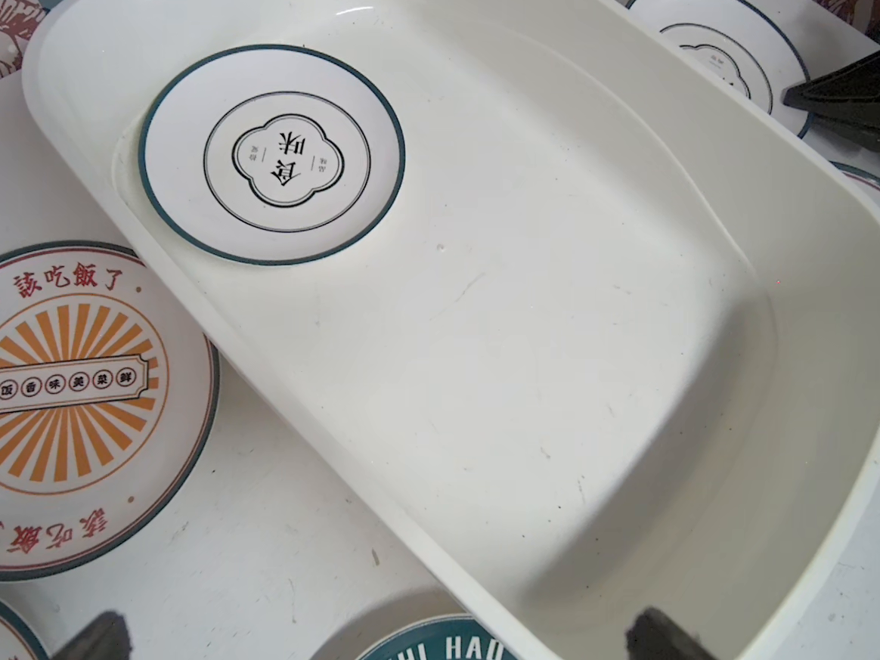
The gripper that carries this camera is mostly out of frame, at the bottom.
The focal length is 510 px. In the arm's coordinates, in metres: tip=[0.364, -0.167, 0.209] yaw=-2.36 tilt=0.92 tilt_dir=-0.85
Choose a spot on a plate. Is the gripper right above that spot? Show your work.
Plate: pixel (35, 423)
Where the gripper would land: (342, 617)
Gap right in the image ≈ -0.173 m
Gap up in the image ≈ 0.093 m
Image right, in the arm's axes = (cos(yaw), sin(yaw)) = (cos(-2.36), sin(-2.36)) = (-0.710, -0.704)
Image up, in the arm's axes = (-sin(yaw), cos(yaw)) = (0.704, -0.710)
Move = gap right × image right + gap up × image up = -0.173 × (-0.710, -0.704) + 0.093 × (0.704, -0.710) = (0.188, 0.056) m
New position = tip + move = (0.364, -0.167) + (0.188, 0.056) = (0.552, -0.111) m
Length of the move = √(0.188² + 0.056²) = 0.196 m
Lined up (within 0.02 m)? 0.196 ≥ 0.02, so no
